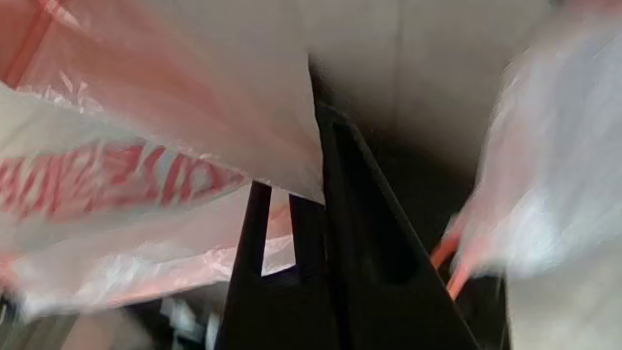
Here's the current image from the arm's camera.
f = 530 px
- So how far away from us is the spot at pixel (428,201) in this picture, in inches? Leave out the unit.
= 24
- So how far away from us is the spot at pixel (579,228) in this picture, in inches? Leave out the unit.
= 9
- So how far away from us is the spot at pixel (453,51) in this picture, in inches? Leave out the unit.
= 19
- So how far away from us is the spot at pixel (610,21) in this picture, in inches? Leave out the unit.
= 8
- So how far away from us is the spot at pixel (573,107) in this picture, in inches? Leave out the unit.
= 9
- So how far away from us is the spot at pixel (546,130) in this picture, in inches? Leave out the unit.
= 9
